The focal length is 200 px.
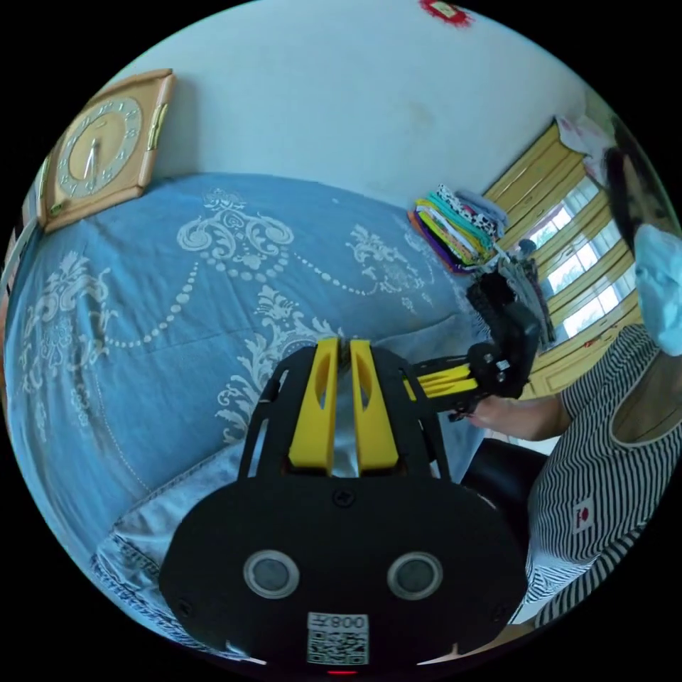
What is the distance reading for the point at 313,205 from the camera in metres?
0.607

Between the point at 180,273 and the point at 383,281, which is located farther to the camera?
the point at 383,281

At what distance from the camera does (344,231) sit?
62.3 centimetres

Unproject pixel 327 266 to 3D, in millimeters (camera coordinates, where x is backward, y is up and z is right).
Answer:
(-502, 215, -46)

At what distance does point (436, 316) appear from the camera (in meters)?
0.665

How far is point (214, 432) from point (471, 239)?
1226 millimetres

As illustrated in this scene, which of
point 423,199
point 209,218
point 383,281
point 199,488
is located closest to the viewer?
point 199,488

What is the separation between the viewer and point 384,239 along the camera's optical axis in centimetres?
74.5

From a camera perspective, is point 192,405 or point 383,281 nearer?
point 192,405

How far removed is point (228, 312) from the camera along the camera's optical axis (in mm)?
321

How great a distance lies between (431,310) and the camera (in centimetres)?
66.8

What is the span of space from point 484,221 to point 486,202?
643mm

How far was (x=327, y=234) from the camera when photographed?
565 millimetres

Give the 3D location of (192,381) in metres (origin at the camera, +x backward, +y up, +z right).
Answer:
(-0.247, -0.050, -0.227)

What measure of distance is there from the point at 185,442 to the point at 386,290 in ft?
1.961

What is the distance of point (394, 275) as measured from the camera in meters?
0.650

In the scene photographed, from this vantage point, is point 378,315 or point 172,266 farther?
point 378,315

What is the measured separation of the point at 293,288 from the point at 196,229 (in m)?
0.296

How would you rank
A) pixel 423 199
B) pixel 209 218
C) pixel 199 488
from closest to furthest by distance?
pixel 199 488
pixel 209 218
pixel 423 199

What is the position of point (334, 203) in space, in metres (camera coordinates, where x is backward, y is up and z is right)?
(-0.689, 0.584, -0.039)

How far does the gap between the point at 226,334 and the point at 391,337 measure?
369mm

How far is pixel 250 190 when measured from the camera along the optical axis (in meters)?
0.496

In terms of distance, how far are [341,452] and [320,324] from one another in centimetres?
25.0
